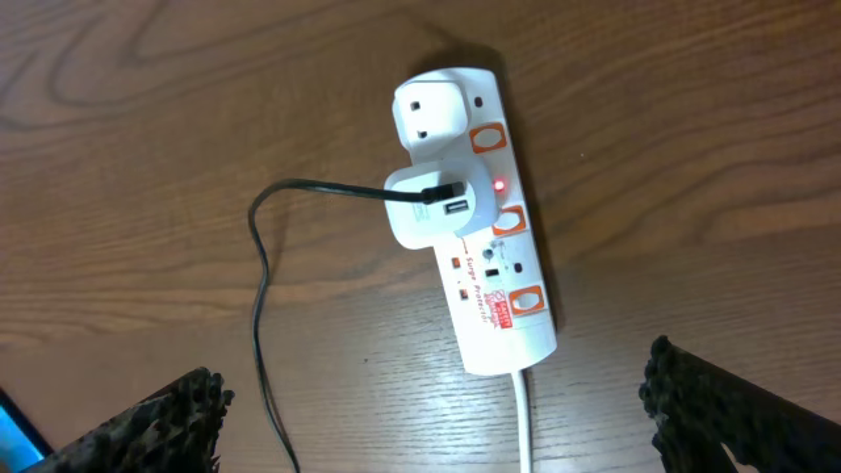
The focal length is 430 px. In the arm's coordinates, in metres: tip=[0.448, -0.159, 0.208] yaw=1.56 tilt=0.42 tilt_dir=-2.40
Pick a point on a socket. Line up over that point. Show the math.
Socket: at (493, 272)
Spot straight below the gripper: (504, 252)
Error right in the picture ≈ -0.007 m
Error up in the picture ≈ -0.014 m
Picture right, in the arm's axes = (cos(yaw), sin(yaw)) = (cos(1.56), sin(1.56)) = (0.011, 1.000)
Picture up, in the arm's axes = (-sin(yaw), cos(yaw)) = (-1.000, 0.011)
Move = error right × picture right + error up × picture up = -0.007 × (0.011, 1.000) + (-0.014) × (-1.000, 0.011) = (0.014, -0.007) m
Target = tip + move = (0.448, -0.159) + (0.014, -0.007) = (0.462, -0.166) m
Length of the move = √(0.014² + (-0.007)²) = 0.016 m
Lined up before the move (within 0.02 m)? 0.016 < 0.02, so yes
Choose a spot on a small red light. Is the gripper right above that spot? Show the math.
Small red light: at (502, 185)
Spot straight below the gripper: (504, 252)
Error right in the picture ≈ -0.002 m
Error up in the picture ≈ 0.043 m
Picture right, in the arm's axes = (cos(yaw), sin(yaw)) = (cos(1.56), sin(1.56)) = (0.011, 1.000)
Picture up, in the arm's axes = (-sin(yaw), cos(yaw)) = (-1.000, 0.011)
Move = error right × picture right + error up × picture up = -0.002 × (0.011, 1.000) + 0.043 × (-1.000, 0.011) = (-0.043, -0.002) m
Target = tip + move = (0.448, -0.159) + (-0.043, -0.002) = (0.405, -0.161) m
Length of the move = √((-0.043)² + (-0.002)²) = 0.043 m
Lined up (within 0.02 m)? 0.043 ≥ 0.02, so no
